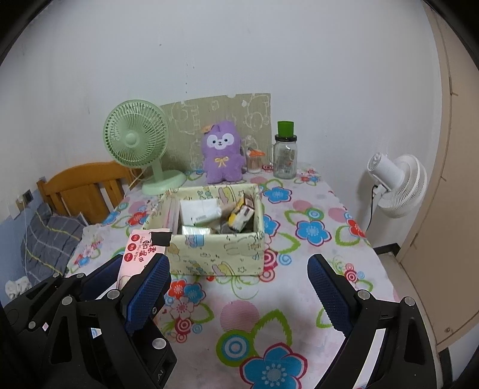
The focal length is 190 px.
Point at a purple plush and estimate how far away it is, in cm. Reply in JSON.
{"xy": [223, 162], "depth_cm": 58.1}
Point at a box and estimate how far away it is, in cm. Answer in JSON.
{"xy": [218, 254], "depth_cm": 26.7}
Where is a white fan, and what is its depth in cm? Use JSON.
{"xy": [396, 197], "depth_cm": 52.4}
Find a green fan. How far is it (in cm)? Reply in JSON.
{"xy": [135, 129], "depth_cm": 42.5}
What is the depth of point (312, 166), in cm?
68.0
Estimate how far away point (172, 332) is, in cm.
21.5
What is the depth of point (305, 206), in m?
0.458
